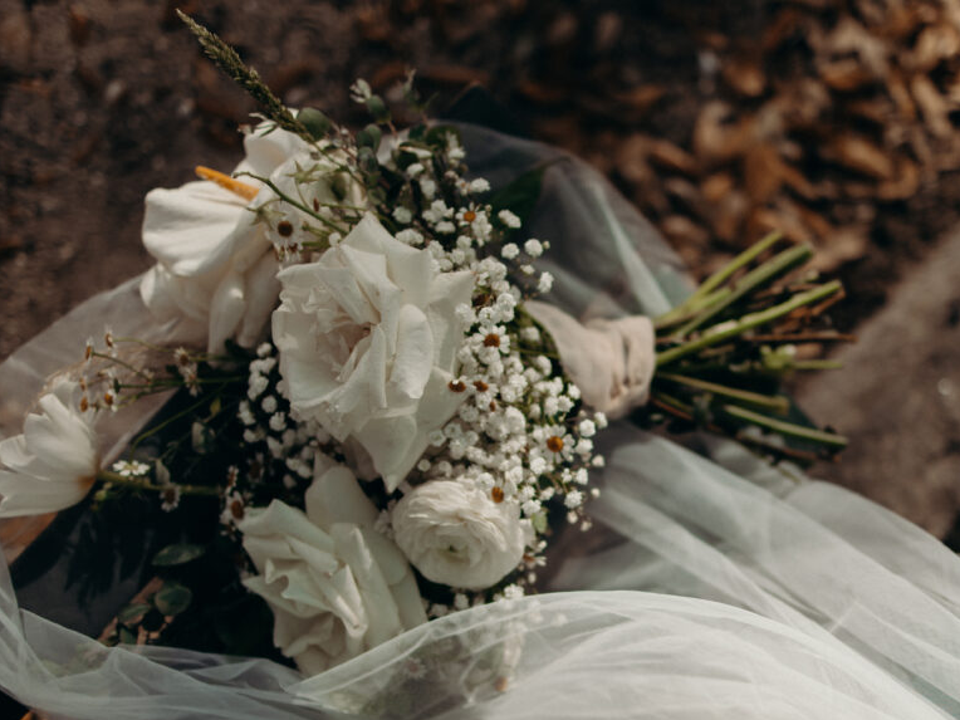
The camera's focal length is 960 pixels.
distance from the white fabric stem wrap at [602, 357] to the baby's breath cluster at [513, 410]	9.2 cm
farther from camera (the baby's breath cluster at [513, 410] vs the white fabric stem wrap at [602, 357])	the white fabric stem wrap
real length of the white fabric stem wrap at [602, 357]	7.7 cm
